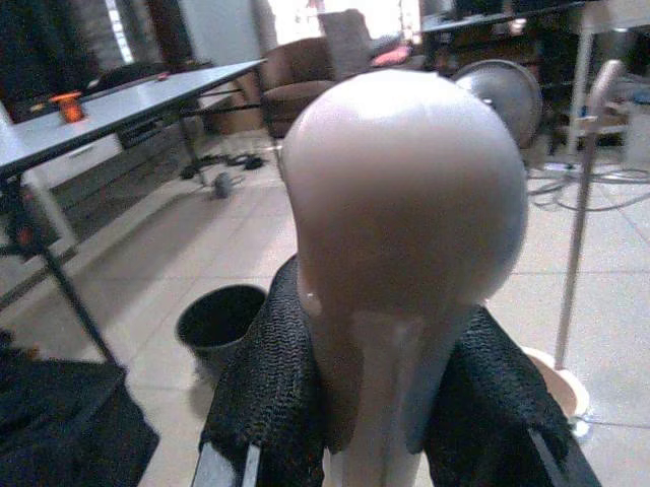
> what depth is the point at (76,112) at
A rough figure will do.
125 cm
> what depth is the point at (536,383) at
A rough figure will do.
6 cm
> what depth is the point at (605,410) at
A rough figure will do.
86 cm
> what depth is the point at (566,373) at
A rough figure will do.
86 cm
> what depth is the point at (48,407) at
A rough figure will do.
82 cm
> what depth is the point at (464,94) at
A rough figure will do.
6 cm
